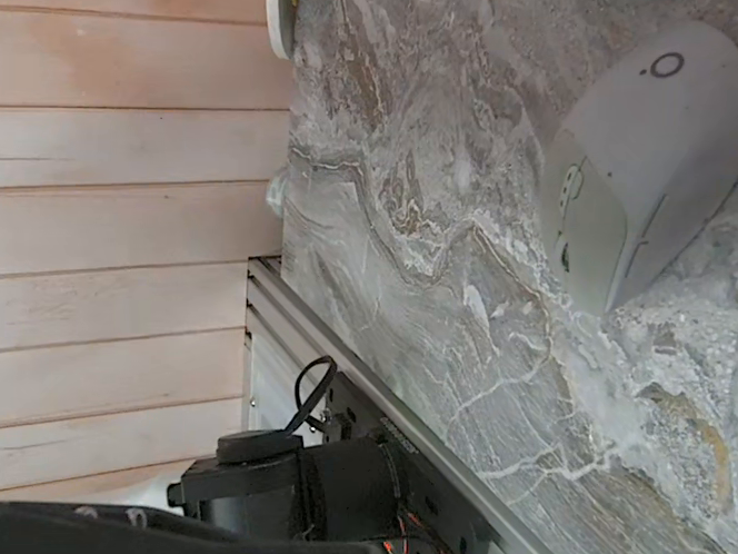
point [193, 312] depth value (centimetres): 75.4
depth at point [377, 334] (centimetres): 53.6
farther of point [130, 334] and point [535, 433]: point [130, 334]
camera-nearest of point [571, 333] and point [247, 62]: point [571, 333]
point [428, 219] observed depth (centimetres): 46.3
